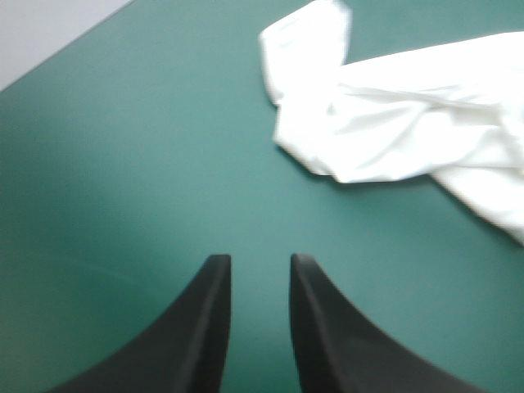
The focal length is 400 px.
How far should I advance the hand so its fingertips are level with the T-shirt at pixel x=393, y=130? 289 millimeters from the fingertips.
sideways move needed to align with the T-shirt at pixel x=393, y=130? Looks like 134 millimeters to the right.
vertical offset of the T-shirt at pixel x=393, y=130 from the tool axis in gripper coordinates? It's 28 millimeters down.
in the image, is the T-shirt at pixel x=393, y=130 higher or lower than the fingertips In the image, the T-shirt at pixel x=393, y=130 appears higher than the fingertips.
